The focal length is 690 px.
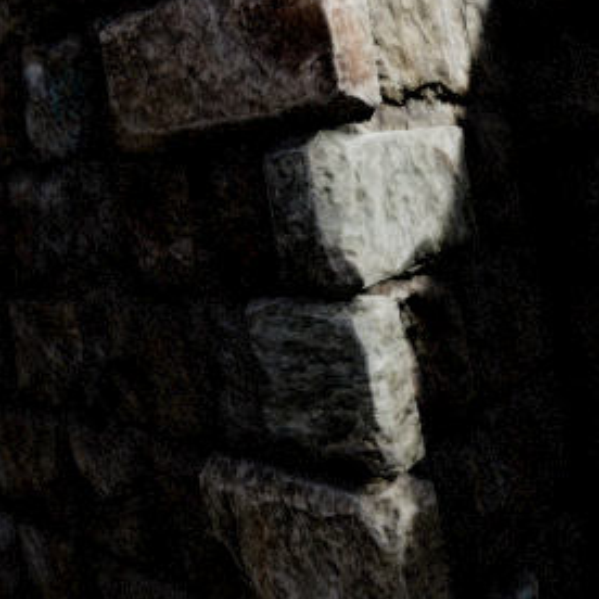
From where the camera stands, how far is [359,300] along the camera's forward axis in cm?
156

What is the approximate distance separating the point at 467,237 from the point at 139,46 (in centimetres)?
102

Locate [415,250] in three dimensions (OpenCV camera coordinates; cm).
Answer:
(27, -12, 171)

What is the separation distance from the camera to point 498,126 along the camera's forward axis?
2.21 meters

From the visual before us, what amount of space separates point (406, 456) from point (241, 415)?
436 millimetres

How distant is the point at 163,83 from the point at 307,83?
437mm

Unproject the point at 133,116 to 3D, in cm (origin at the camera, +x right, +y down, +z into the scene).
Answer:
(-44, -48, 176)

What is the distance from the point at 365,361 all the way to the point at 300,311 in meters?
0.18

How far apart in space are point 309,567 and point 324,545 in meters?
0.08

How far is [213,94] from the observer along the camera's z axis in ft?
5.21

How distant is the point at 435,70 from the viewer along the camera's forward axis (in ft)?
6.19

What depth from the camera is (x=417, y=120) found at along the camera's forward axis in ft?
5.90

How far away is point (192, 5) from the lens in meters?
1.56

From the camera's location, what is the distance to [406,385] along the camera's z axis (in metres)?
1.64

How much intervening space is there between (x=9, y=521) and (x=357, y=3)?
2.29 metres

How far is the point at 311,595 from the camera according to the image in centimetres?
176

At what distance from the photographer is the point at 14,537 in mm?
2725

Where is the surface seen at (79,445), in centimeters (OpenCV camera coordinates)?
(-72, 46, 234)
